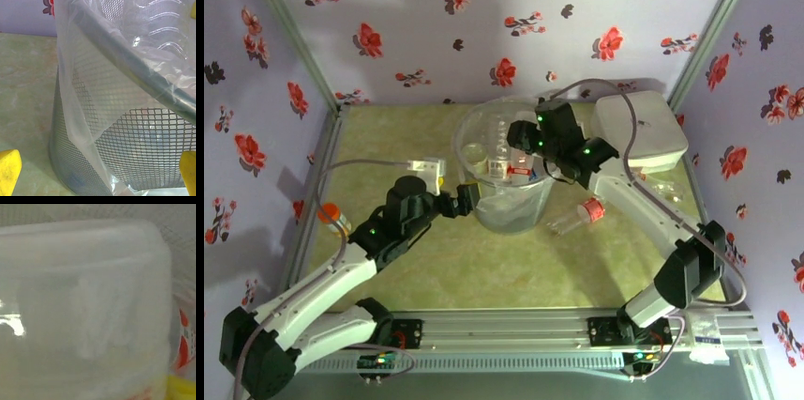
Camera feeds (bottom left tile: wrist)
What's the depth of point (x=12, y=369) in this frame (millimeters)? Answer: approx. 70mm
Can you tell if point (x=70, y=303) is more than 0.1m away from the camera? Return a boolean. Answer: false
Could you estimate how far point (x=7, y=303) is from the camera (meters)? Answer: approx. 0.070m
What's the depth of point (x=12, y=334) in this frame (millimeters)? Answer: approx. 70mm
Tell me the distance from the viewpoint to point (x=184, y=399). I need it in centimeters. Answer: approx. 8.0cm
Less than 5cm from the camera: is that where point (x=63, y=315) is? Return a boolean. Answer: false
